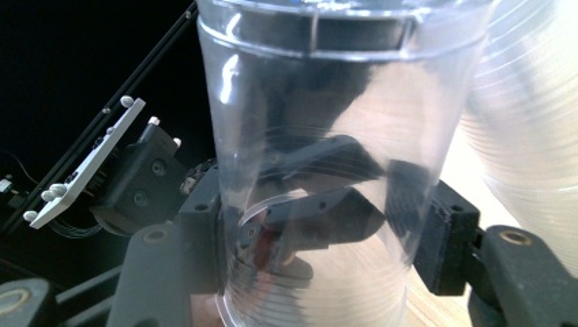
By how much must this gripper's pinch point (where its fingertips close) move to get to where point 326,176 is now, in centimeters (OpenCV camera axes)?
(-0.1, -0.4, -5.3)

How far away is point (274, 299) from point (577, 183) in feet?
0.417

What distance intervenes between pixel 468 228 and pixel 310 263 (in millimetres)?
40

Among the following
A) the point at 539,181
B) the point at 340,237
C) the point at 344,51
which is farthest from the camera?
the point at 539,181

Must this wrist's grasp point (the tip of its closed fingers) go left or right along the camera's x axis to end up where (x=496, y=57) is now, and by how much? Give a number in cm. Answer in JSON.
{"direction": "right", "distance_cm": 6.5}

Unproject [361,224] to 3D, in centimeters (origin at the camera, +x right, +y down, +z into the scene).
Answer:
(1.6, 1.3, 6.4)

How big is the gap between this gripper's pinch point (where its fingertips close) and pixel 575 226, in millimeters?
120

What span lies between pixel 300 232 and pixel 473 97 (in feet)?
0.323

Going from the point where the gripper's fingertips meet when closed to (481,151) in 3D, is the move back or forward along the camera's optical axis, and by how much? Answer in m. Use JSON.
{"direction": "forward", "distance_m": 0.022}

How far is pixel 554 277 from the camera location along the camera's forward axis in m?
0.054

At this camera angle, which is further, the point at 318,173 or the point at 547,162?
the point at 547,162

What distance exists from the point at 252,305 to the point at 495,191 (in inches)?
5.18

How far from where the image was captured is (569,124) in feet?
0.349

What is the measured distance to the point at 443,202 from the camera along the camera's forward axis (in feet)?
0.245

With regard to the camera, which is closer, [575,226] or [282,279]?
[282,279]

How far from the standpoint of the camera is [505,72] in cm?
10.6

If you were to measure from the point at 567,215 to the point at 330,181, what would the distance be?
0.434 ft

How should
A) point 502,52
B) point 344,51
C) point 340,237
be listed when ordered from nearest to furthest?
1. point 344,51
2. point 340,237
3. point 502,52

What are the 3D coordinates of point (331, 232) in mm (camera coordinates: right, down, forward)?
(9, 15, 64)

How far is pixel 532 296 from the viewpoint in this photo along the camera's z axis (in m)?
0.051

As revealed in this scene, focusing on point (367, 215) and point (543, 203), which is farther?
point (543, 203)

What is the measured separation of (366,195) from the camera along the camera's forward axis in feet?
0.202

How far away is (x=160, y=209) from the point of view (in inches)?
6.62

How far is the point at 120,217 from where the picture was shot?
6.00 inches

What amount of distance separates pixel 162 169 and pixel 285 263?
0.131 metres

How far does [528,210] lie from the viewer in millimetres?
136

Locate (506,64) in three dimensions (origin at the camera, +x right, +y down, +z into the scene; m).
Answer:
(0.077, -0.035, 0.104)
